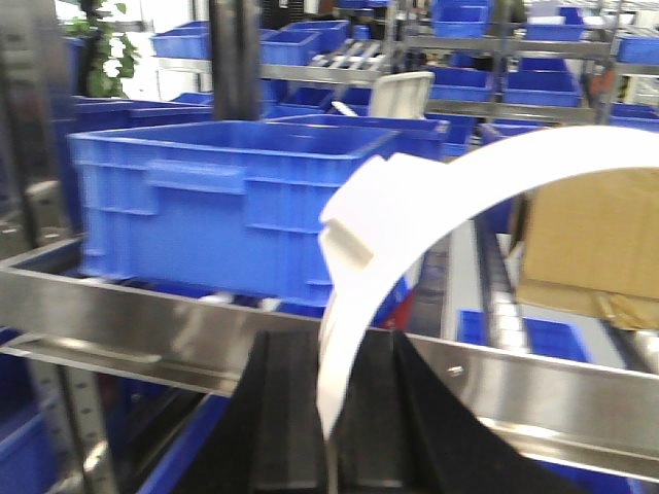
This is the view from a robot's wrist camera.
Please compare point (124, 141) and the cardboard box at (587, 248) and say which is nearer to the camera.
a) point (124, 141)
b) the cardboard box at (587, 248)
a

Which object, point (100, 303) or point (483, 474), has more distance to the camera?
a) point (100, 303)
b) point (483, 474)
a

quick check: the large blue bin at (228, 197) or point (392, 463) closer to cam?
a) point (392, 463)
b) the large blue bin at (228, 197)
a

What's the camera's distance to point (210, 262)?
a) 124 cm
b) 59 cm
b

